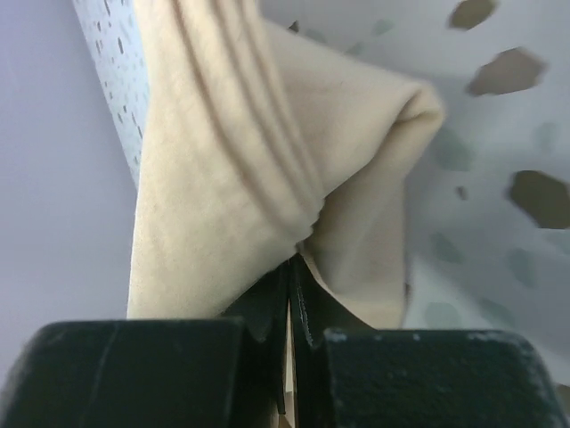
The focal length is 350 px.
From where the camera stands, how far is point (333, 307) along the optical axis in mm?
88

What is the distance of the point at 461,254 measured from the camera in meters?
0.13

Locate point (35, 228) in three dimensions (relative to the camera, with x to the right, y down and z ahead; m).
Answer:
(-0.469, 0.017, 0.632)

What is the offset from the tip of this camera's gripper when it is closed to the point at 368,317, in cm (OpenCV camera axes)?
(3.7, 2.9, 1.6)

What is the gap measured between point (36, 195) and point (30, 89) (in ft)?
0.59

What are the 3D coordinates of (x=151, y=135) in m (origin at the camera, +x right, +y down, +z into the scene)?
(-0.050, -0.030, 0.124)

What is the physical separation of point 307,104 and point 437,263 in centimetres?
8.2

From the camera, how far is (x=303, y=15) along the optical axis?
0.15 metres

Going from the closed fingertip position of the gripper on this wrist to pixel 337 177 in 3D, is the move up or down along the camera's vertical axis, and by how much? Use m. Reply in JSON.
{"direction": "up", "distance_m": 0.033}

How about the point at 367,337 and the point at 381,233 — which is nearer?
the point at 367,337

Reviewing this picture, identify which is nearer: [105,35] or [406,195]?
[406,195]

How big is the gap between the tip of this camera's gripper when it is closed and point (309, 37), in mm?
100

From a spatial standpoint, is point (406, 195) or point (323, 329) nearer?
point (323, 329)

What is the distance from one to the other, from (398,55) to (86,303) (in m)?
0.79

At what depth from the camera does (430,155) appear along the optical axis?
0.418 ft

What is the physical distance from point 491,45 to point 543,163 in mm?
37

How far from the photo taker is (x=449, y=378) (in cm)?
3.0

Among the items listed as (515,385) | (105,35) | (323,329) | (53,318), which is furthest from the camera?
(53,318)

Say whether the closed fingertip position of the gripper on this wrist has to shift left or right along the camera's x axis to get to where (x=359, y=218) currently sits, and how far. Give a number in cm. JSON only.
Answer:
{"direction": "right", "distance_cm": 2.9}

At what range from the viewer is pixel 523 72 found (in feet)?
0.31

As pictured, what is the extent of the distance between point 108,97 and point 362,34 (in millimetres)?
584

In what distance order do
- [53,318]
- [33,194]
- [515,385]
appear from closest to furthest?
[515,385]
[33,194]
[53,318]

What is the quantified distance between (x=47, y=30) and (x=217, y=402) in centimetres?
73.8

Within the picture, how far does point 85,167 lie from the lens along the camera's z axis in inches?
25.59

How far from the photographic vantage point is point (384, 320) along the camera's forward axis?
0.17 metres

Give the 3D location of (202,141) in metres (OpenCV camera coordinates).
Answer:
(-0.030, -0.026, 0.118)

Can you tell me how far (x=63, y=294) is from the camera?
27.26 inches
